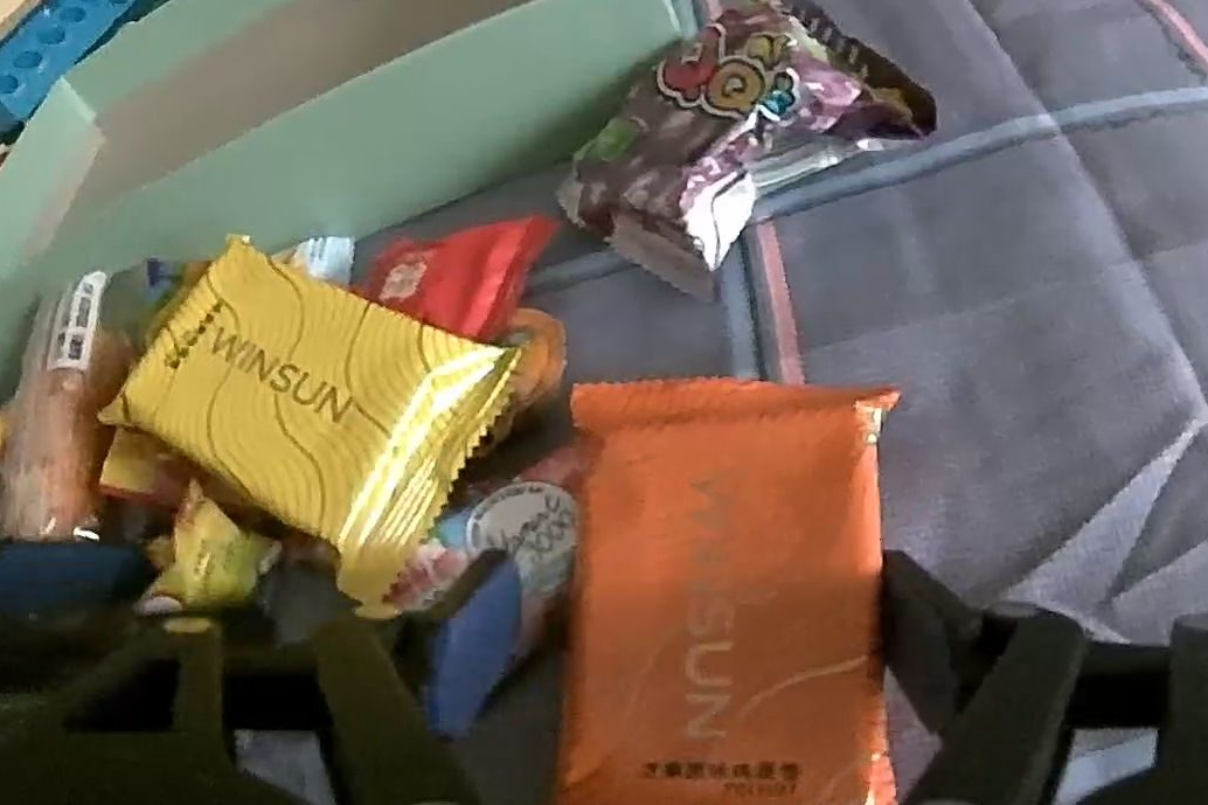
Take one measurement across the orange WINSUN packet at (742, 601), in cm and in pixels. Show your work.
Actual size ≈ 4.7 cm
Edges: (574, 594), (878, 607)
Size in the image = sqrt((878 - 574)^2 + (607 - 594)^2) = 304 px
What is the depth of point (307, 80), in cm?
39.2
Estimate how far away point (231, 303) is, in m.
0.21
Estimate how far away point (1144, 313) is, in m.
0.18
